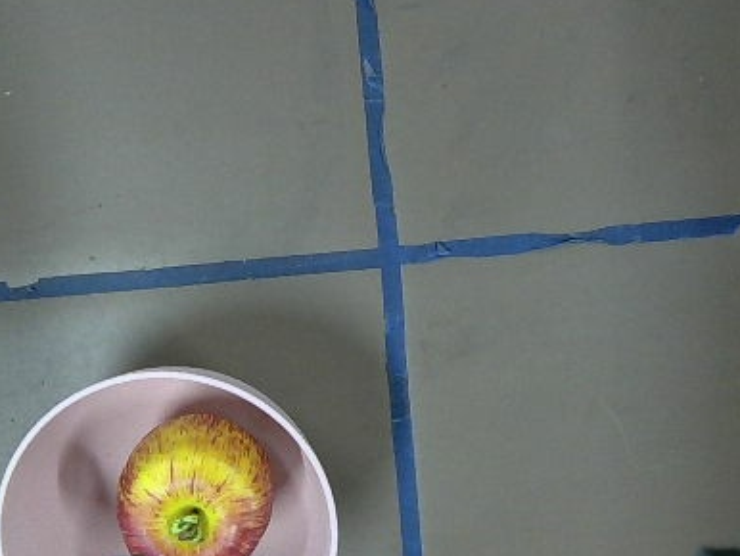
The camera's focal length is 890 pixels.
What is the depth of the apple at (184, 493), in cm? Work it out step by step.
Real size ≈ 6.8 cm
Edges: (125, 464), (261, 532)
Apparent size = √((261 − 125)² + (532 − 464)²) = 152 px
Depth = focal length × real size / apparent size = 890 × 6.8 / 152 = 39.8 cm
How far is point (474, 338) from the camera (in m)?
0.445
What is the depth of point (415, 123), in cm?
43.0
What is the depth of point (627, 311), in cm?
44.4
